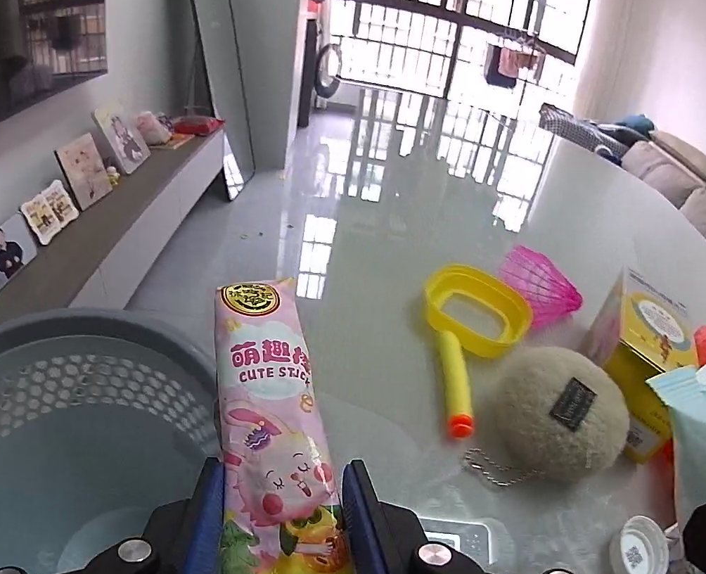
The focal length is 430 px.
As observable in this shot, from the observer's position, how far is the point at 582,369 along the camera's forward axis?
197 mm

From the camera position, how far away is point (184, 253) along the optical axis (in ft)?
5.18

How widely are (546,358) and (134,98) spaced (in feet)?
5.57

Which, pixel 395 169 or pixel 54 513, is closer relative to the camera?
pixel 54 513

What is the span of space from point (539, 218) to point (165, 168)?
3.871 feet

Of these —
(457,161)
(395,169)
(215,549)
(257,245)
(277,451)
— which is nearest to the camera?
(215,549)

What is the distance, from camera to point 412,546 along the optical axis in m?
0.08

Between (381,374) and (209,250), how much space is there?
4.964 feet

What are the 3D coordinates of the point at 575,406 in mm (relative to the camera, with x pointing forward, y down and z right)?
(183, 52, 109)

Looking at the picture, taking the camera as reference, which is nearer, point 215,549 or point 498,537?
point 215,549

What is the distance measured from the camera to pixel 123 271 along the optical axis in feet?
3.23

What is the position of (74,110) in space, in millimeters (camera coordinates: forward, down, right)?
(1026, -576, -794)

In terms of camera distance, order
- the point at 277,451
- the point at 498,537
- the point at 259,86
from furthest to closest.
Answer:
the point at 259,86 → the point at 498,537 → the point at 277,451

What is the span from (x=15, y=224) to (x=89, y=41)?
0.58 metres

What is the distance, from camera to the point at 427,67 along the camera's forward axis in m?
3.61

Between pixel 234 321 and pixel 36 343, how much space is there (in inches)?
8.82

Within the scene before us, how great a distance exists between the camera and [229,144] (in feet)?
6.42

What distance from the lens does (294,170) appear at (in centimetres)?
242.4

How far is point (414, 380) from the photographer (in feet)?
0.78

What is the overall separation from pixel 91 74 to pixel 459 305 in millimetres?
1217

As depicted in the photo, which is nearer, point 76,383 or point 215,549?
point 215,549

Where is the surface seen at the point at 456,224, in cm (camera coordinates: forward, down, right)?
(41.3, -6.3, 10.2)

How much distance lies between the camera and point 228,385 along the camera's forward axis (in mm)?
118
